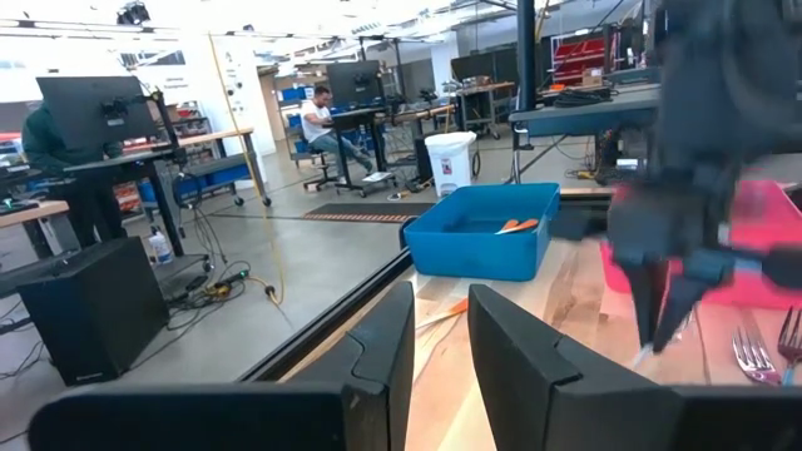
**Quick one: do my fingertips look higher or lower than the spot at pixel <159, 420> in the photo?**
higher

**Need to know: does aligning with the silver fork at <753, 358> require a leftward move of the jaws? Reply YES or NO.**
NO

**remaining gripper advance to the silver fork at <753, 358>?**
~7.1 in

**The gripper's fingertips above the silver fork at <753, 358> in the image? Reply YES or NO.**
YES

